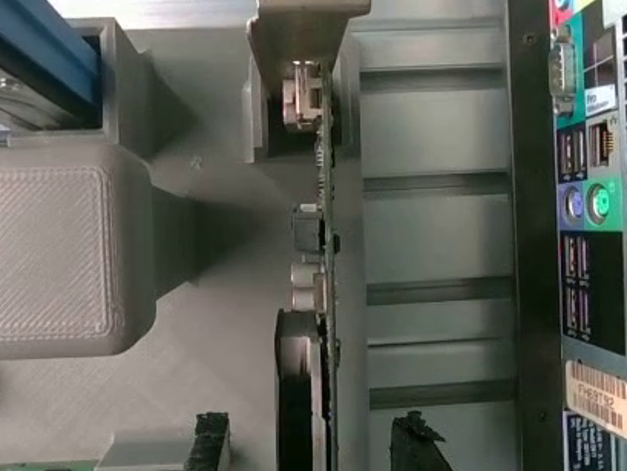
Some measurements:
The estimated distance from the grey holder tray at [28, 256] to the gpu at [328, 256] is 76 mm.
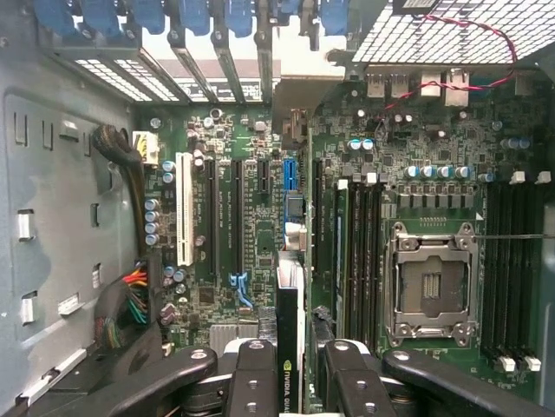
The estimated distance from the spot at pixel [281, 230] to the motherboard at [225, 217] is 45 mm.
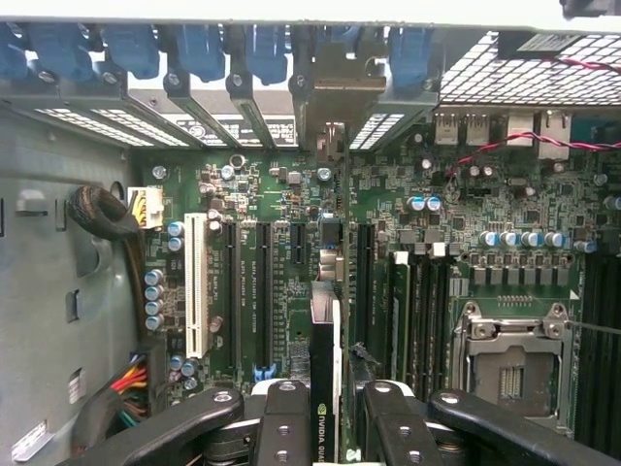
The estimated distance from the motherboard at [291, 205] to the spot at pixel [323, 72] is 120 mm.
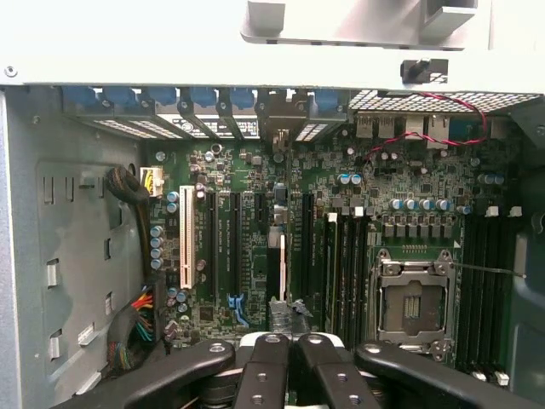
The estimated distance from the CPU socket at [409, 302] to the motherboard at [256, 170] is 177 mm.
